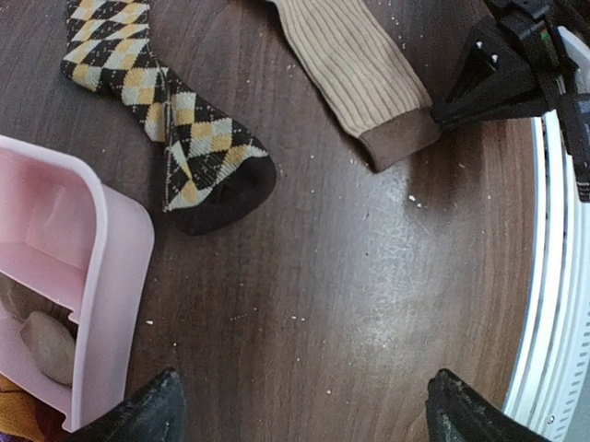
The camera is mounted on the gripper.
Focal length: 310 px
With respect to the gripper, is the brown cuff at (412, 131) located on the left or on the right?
Right
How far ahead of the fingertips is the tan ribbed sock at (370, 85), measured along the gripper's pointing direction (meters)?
0.165 meters
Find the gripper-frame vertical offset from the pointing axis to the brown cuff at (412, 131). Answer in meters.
0.067 meters up
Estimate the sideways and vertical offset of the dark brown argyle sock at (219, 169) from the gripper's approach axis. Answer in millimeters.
53 millimeters left; 45 millimeters up
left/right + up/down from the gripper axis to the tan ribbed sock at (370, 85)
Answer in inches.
1.8 inches right; 3.9 inches up
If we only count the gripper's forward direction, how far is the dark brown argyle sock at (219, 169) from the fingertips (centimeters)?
11.9 centimeters
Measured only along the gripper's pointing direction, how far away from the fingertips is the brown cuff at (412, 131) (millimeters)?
152 millimeters
